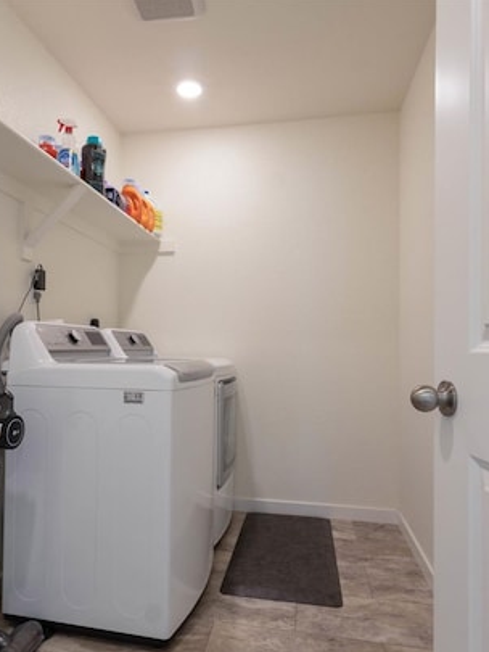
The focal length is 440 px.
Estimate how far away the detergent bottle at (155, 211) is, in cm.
283.8
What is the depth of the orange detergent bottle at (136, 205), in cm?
255.7
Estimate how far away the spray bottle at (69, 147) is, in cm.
191.3
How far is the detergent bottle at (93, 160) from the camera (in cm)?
201.6
